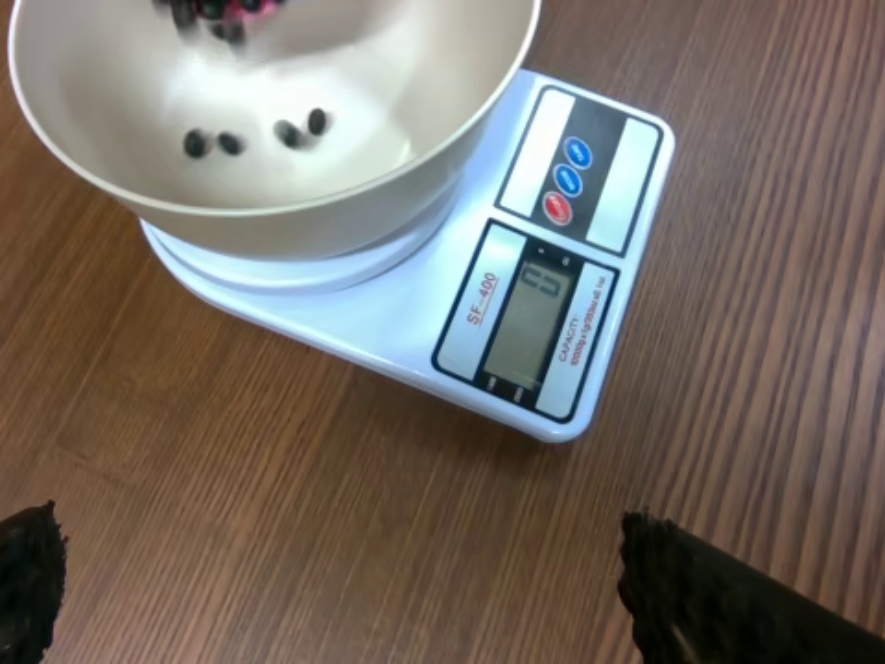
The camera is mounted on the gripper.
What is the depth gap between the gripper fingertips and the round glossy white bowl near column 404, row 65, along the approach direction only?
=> About 202 millimeters.
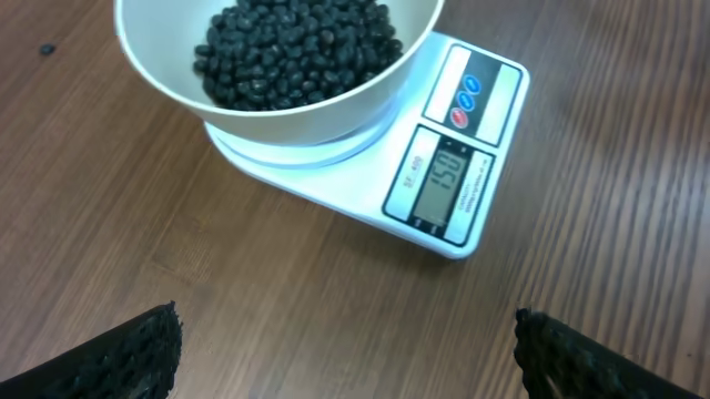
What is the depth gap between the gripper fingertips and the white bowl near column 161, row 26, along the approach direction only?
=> About 156 millimeters.
